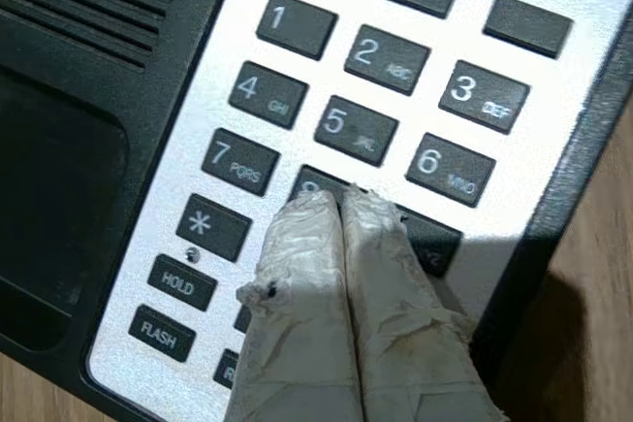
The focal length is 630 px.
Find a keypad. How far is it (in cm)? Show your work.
Pixel: (387, 59)
Edges: (351, 46), (420, 72)
Span in the image = √((420 - 351)² + (72 - 46)²) = 74 px
True span ≈ 1.4 cm
Distance = focal length × true span / span in the image = 630 × 1.4 / 74 = 11.9 cm
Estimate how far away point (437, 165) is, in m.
0.12
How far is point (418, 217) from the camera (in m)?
0.12
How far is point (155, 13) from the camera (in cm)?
13.0
